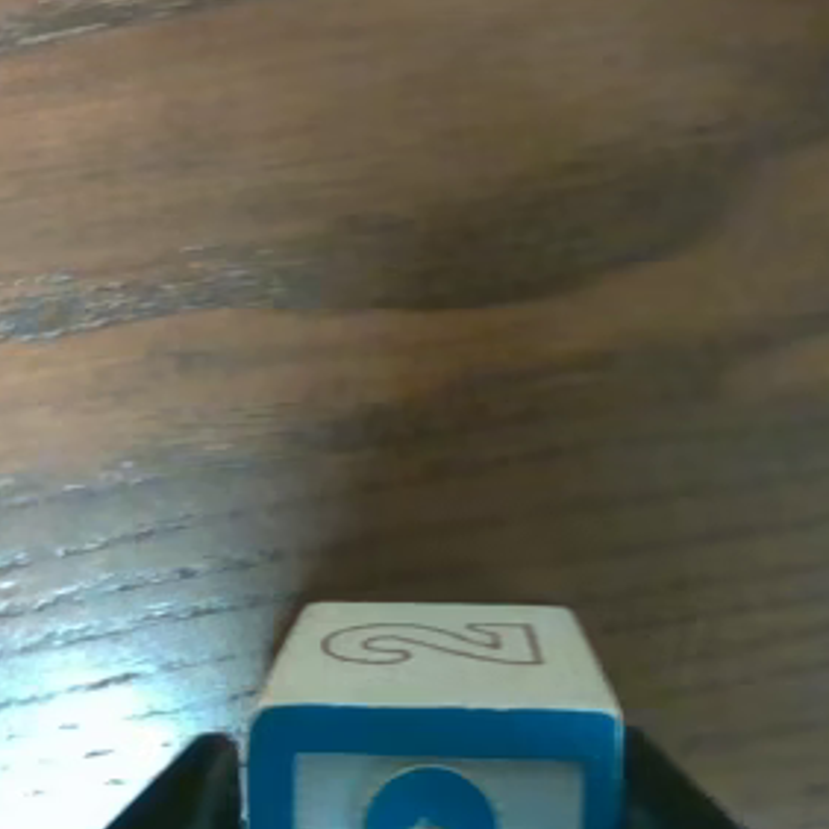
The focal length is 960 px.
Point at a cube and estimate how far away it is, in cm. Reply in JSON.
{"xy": [436, 727], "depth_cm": 7.7}
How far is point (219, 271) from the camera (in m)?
0.102
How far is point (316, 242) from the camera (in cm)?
10.1
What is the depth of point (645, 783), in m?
0.078
